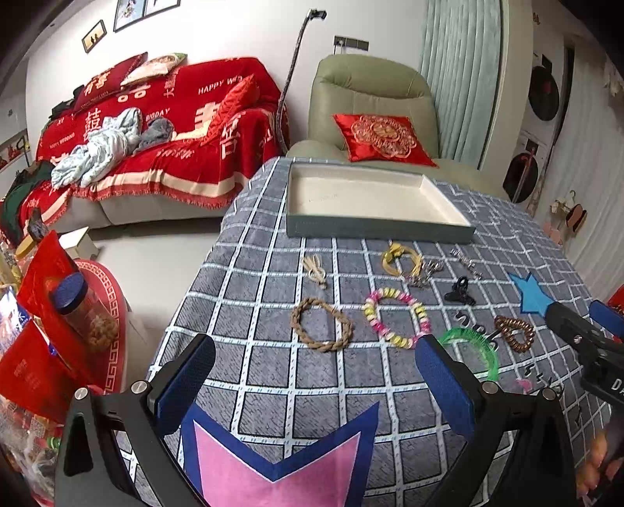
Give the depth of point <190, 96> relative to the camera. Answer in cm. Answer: 108.9
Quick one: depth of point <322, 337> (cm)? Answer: 20.3
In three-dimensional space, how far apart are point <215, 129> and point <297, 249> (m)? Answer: 0.966
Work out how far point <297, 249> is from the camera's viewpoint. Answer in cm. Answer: 29.2
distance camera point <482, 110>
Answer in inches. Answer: 33.5
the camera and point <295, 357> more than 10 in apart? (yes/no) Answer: no
